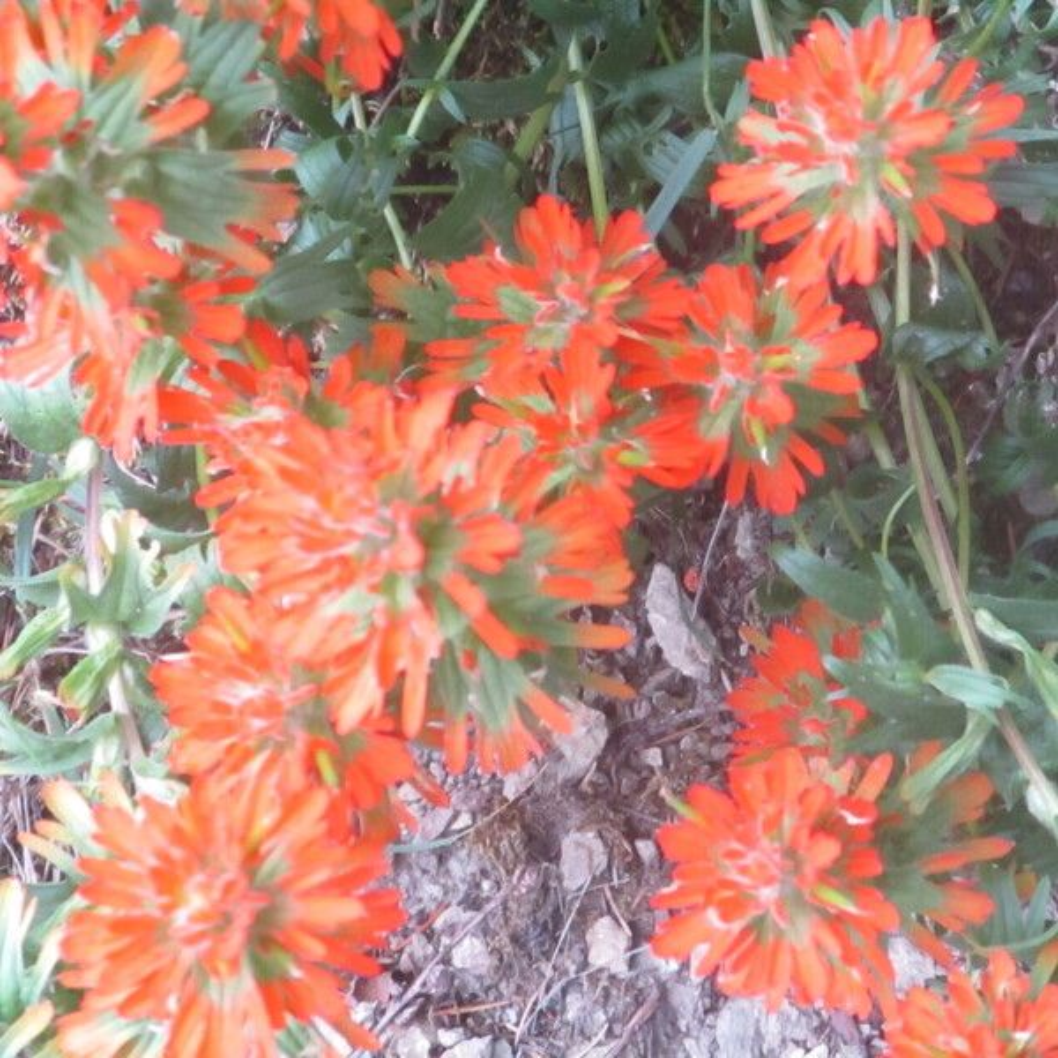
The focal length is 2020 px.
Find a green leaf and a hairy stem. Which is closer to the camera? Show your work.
Green leaf: pixel (224, 73), depth: about 33.3 cm
Hairy stem: pixel (97, 632), depth: about 38.8 cm
Comparison: 33.3 < 38.8
Closer: green leaf
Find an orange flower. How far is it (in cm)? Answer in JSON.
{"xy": [404, 556], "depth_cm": 30.3}
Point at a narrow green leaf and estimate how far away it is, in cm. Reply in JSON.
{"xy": [831, 584], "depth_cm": 38.1}
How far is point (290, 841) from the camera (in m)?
0.319
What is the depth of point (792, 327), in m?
0.371
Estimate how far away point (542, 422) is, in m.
0.356
